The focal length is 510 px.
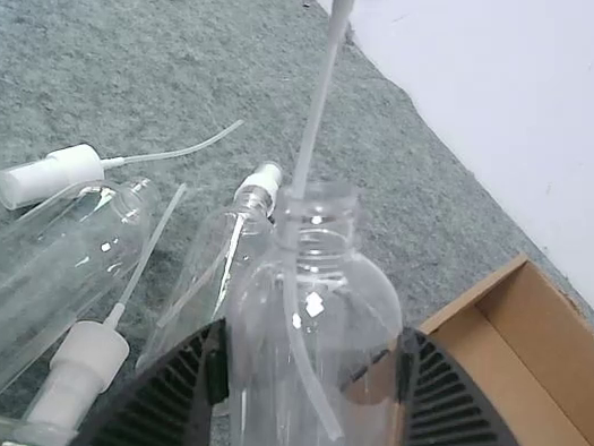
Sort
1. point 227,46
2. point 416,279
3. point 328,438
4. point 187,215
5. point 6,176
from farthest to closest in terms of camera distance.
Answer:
point 227,46 > point 416,279 > point 187,215 > point 6,176 > point 328,438

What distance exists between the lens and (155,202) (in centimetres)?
26.6

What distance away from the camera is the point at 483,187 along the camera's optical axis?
0.475 m

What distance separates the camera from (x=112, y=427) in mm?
85

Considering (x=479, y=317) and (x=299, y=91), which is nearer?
(x=479, y=317)

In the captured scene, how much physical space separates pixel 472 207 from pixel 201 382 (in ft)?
1.213

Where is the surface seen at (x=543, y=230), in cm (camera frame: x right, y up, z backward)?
(21.7, -0.7, -44.8)

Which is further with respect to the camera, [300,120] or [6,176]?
[300,120]

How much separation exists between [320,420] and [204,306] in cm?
11.8

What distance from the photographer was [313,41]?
491 millimetres

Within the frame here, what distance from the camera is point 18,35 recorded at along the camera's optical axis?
0.982 ft

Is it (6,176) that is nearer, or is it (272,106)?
(6,176)

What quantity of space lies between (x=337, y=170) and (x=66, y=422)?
249 millimetres

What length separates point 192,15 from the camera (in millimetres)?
411

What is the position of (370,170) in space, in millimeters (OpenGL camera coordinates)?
(56, 40, -391)

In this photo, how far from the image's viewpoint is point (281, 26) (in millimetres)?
475

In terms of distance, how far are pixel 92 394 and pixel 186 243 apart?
0.096m

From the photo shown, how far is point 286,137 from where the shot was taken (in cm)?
36.6

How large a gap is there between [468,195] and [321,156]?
6.06 inches

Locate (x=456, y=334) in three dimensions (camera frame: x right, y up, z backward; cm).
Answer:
(9.9, -6.9, -31.4)

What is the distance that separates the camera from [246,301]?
124 millimetres

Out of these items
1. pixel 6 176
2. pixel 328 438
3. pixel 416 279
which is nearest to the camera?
pixel 328 438

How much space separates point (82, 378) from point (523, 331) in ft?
0.857
